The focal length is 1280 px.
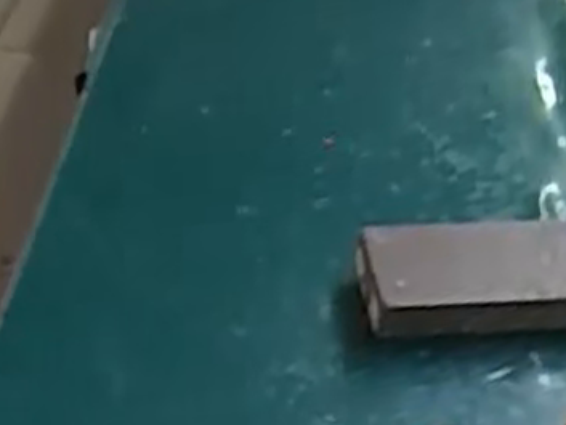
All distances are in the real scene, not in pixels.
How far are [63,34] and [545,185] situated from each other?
1164 mm

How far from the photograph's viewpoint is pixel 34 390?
38.8 cm

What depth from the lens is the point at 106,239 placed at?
0.43 m

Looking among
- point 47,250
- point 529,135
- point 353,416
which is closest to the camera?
point 353,416

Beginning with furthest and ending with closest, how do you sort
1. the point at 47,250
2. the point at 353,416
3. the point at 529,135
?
the point at 529,135
the point at 47,250
the point at 353,416

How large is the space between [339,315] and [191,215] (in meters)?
0.07

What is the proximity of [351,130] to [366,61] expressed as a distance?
39 millimetres

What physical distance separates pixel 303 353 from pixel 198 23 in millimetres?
168

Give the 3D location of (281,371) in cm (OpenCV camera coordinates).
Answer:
(-0.1, 4.9, 39.2)

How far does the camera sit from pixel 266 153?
0.46 meters

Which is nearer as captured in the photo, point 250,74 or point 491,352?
point 491,352

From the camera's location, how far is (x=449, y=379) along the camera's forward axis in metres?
0.39

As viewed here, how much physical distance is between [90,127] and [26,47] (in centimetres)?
111.9

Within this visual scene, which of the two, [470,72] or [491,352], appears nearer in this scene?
[491,352]

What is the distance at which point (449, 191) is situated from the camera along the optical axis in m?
0.45

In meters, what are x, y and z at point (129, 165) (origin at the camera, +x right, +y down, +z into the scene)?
(-0.055, -0.017, 0.457)

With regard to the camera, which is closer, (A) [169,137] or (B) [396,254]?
(B) [396,254]

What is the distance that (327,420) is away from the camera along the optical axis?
381 millimetres

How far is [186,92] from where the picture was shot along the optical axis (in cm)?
47.6

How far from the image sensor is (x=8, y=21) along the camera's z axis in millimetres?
1507

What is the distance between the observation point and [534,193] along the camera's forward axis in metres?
0.47

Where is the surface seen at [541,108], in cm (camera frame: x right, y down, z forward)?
(9.8, -3.9, 48.8)

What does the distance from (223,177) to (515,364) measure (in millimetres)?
123
